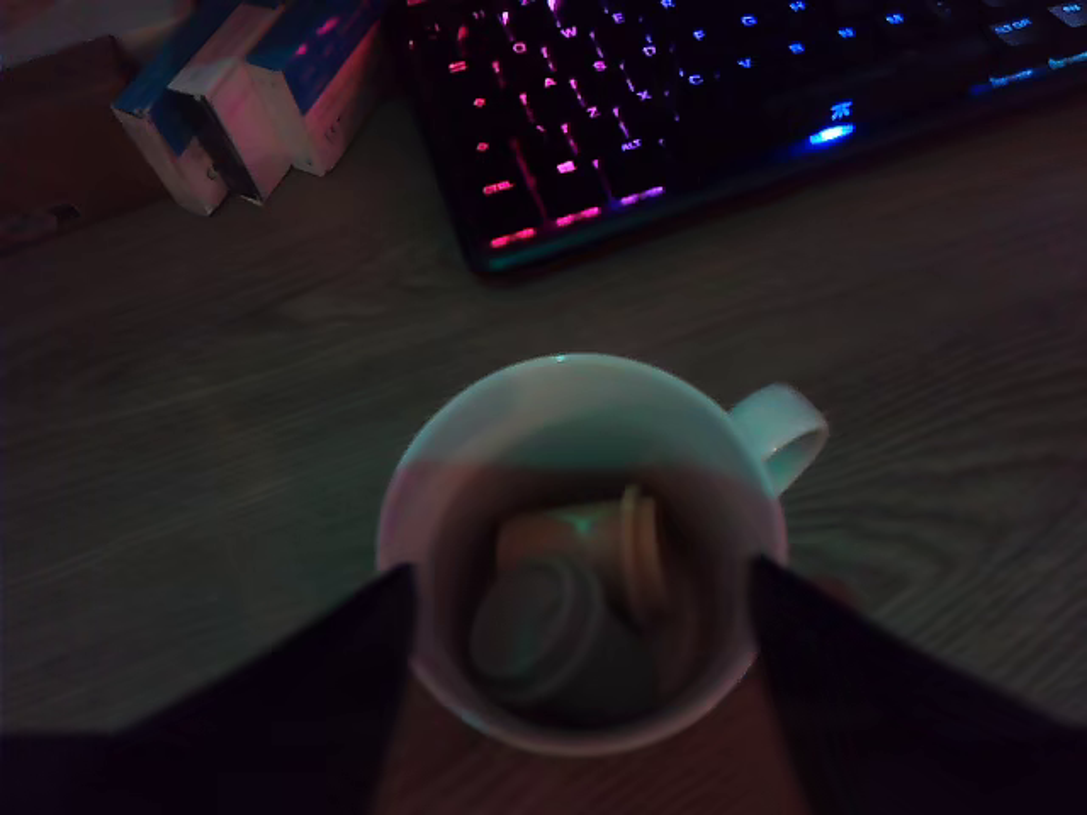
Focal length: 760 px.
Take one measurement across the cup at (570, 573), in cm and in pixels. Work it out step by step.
Physical size ≈ 8.1 cm
Opposite edges: (514, 744), (639, 363)
Apparent size = √((639 - 514)² + (744 - 363)²) = 401 px
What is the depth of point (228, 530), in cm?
24.9
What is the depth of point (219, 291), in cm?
29.7
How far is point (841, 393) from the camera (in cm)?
25.0
